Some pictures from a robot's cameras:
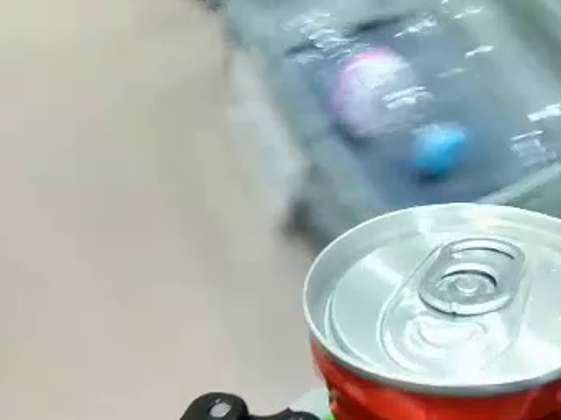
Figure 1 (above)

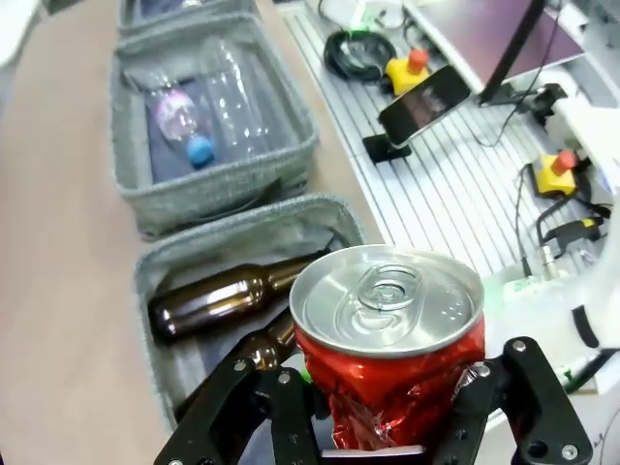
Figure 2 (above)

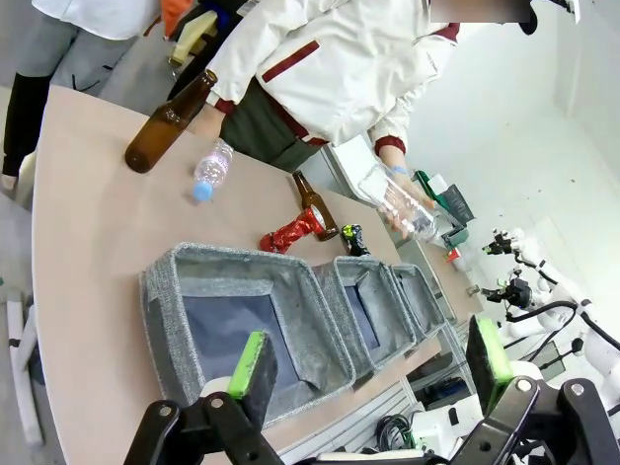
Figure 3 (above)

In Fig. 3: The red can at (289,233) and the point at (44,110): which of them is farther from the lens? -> the red can at (289,233)
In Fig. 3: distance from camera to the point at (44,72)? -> 28.1 inches
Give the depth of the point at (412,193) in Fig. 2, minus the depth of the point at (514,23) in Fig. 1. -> 6.7 inches
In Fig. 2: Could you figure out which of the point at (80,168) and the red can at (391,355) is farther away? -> the point at (80,168)
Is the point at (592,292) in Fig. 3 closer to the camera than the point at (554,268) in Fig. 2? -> nope
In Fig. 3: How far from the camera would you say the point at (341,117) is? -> 32.5 inches
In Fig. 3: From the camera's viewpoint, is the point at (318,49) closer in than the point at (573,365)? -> yep
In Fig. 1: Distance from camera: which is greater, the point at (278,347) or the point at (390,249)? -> the point at (278,347)
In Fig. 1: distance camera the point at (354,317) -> 4.7 inches
